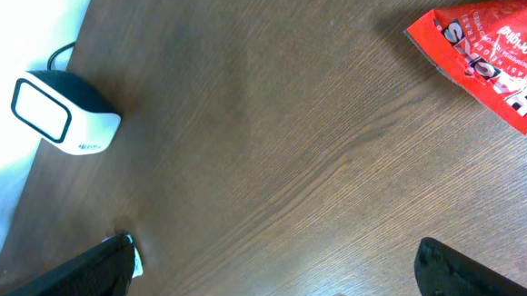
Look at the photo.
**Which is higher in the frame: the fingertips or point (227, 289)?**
the fingertips

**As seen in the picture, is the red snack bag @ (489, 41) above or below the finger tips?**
above

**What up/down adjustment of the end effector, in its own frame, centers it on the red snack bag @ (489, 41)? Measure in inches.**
up by 2.0 in

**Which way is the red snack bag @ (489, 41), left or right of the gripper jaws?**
right

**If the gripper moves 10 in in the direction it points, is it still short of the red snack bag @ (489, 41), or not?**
no

